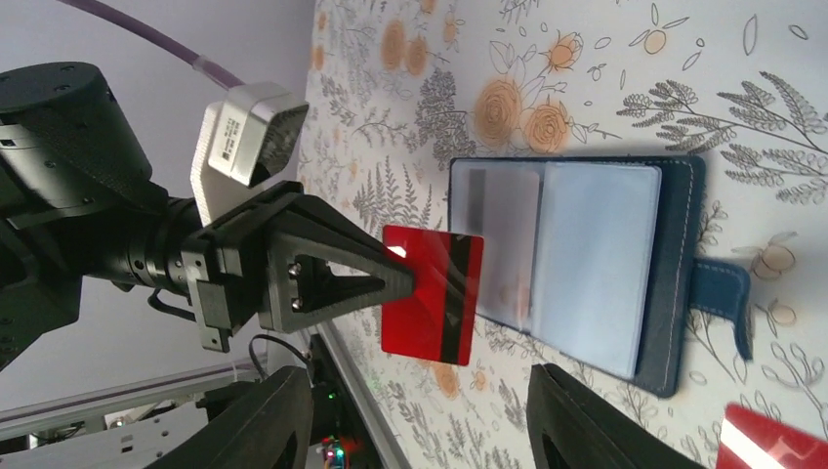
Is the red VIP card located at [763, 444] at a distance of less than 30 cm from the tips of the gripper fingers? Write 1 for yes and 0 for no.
1
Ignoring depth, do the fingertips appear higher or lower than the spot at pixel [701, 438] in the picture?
higher
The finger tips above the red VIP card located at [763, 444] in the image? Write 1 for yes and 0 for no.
1
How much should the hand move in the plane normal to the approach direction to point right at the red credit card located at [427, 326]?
right 0.1 cm, then down 7.8 cm
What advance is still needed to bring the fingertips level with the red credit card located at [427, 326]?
12.5 cm
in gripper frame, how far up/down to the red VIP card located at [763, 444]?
down 6.4 cm
